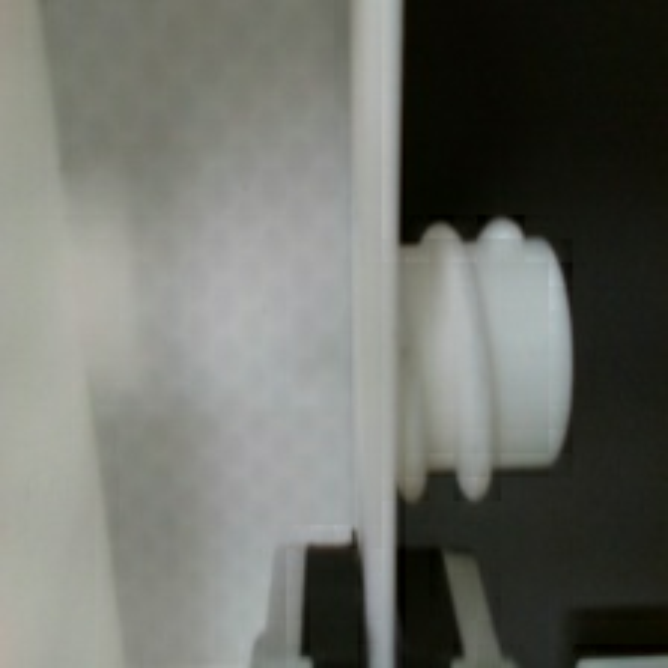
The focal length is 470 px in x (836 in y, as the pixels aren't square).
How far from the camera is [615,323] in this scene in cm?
10.4

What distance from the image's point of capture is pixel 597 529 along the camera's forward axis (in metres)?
0.113

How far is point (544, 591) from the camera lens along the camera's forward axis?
0.116 meters

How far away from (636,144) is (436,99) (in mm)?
41

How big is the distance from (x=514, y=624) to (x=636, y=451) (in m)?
0.037

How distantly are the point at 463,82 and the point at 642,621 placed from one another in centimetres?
8.8

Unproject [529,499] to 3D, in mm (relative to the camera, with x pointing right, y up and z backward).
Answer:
(45, -23, -112)

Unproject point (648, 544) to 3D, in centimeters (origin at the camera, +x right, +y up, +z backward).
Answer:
(7.4, -2.9, -11.3)

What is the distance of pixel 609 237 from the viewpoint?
0.100 metres

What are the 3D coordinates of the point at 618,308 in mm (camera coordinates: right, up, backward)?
(61, 2, -103)

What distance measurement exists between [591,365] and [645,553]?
0.032 metres

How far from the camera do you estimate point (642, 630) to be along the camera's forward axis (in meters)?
0.117

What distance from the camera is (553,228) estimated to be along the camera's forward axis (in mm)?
100

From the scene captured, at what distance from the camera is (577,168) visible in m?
0.098

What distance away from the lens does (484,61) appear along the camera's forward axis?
0.095 meters

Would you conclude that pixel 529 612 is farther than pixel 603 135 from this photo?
Yes

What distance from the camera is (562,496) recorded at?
0.365ft
